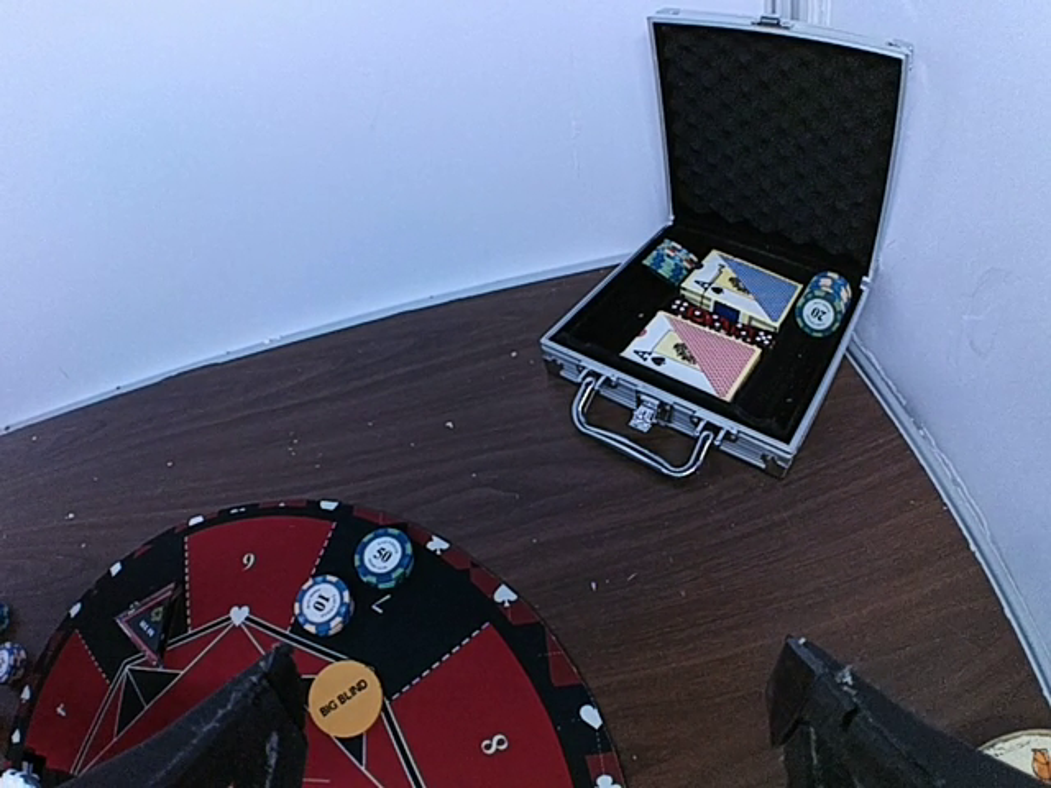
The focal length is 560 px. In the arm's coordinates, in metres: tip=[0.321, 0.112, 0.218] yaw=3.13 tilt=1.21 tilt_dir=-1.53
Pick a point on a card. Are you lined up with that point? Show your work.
Card: pixel (713, 361)
Going straight down, the gripper lands at: (608, 778)
Gap right in the picture ≈ 0.101 m
Gap up in the picture ≈ 0.266 m
Picture right, in the arm's axes = (cos(yaw), sin(yaw)) = (cos(3.13), sin(3.13)) = (-1.000, 0.012)
Picture up, in the arm's axes = (-sin(yaw), cos(yaw)) = (-0.012, -1.000)
Move = gap right × picture right + gap up × picture up = 0.101 × (-1.000, 0.012) + 0.266 × (-0.012, -1.000) = (-0.104, -0.265) m
Goal = tip + move = (0.321, 0.112) + (-0.104, -0.265) = (0.217, -0.153) m
Distance to move = √((-0.104)² + (-0.265)²) = 0.285 m
Lined up (within 0.02 m)? 0.285 ≥ 0.02, so no
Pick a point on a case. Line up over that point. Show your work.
Case: pixel (779, 110)
Going straight down, the gripper lands at: (608, 778)
Gap right in the picture ≈ 0.191 m
Gap up in the picture ≈ 0.389 m
Picture right, in the arm's axes = (cos(yaw), sin(yaw)) = (cos(3.13), sin(3.13)) = (-1.000, 0.012)
Picture up, in the arm's axes = (-sin(yaw), cos(yaw)) = (-0.012, -1.000)
Move = gap right × picture right + gap up × picture up = 0.191 × (-1.000, 0.012) + 0.389 × (-0.012, -1.000) = (-0.196, -0.387) m
Goal = tip + move = (0.321, 0.112) + (-0.196, -0.387) = (0.125, -0.275) m
Distance to move = √((-0.196)² + (-0.387)²) = 0.434 m
Lined up before moving (within 0.02 m)? 0.434 ≥ 0.02, so no
